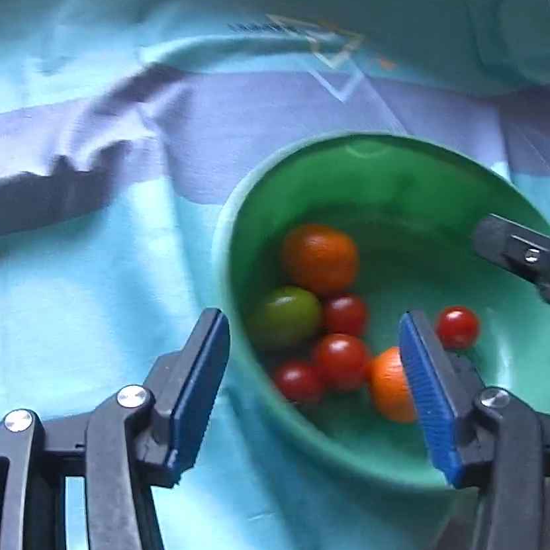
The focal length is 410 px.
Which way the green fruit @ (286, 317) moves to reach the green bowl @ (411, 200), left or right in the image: right.
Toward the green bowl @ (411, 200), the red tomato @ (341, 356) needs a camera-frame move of 5 cm to the right, 8 cm up and 8 cm forward.
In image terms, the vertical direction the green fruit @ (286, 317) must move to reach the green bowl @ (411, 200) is up.
